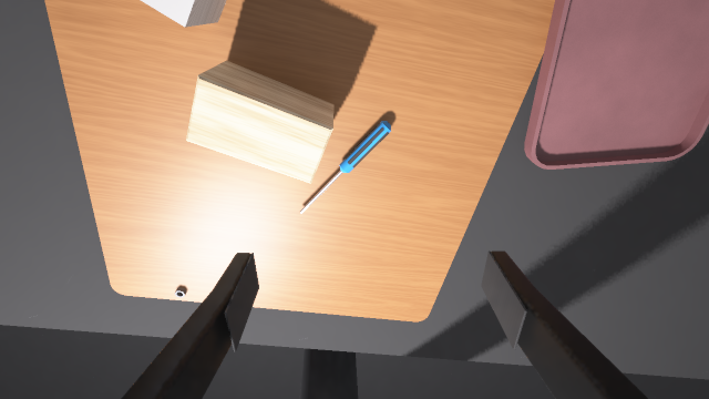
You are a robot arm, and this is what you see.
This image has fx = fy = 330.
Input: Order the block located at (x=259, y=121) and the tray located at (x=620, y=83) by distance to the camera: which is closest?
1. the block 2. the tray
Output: 1
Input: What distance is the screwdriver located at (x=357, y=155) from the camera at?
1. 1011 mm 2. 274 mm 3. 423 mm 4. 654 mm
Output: 2
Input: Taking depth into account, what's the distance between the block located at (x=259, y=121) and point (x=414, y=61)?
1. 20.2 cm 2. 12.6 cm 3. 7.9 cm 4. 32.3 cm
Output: 2
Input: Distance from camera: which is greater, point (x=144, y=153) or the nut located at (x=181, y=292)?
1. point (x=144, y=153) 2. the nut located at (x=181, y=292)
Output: 2
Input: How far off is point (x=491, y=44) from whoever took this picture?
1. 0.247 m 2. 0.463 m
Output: 1
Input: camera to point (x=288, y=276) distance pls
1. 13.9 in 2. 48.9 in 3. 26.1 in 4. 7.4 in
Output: 1
